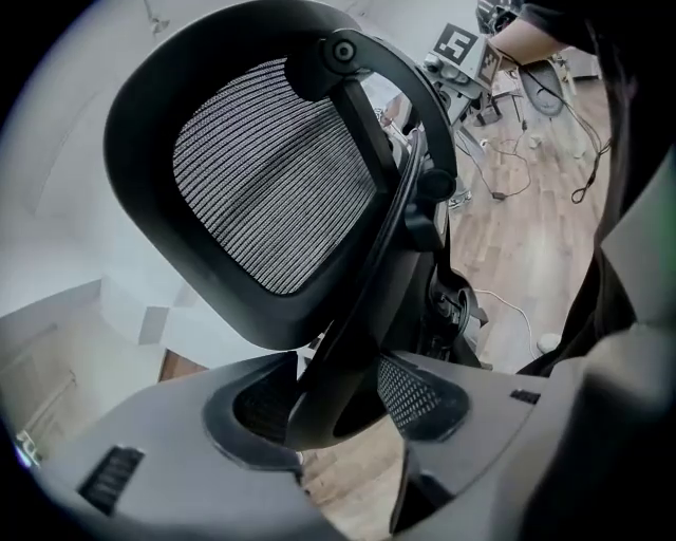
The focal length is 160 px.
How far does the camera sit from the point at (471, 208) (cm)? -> 113.0 centimeters
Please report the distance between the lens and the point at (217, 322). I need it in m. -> 1.219 meters
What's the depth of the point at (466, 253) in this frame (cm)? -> 101.4 centimeters
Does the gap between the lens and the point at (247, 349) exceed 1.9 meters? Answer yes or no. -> no
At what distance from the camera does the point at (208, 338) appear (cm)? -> 110.2 centimeters
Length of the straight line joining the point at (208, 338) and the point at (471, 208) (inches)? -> 102.0 inches
